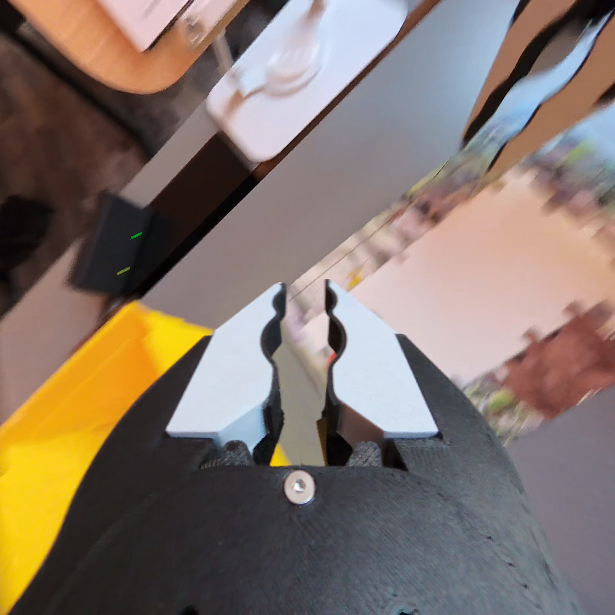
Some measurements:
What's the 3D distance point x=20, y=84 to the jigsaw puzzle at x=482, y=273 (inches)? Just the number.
146.5
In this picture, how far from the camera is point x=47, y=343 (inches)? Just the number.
15.4
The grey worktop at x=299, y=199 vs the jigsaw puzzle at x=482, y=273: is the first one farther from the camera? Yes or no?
yes
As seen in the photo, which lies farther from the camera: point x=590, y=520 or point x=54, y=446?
point x=54, y=446
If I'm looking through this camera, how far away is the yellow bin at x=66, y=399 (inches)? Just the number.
9.6
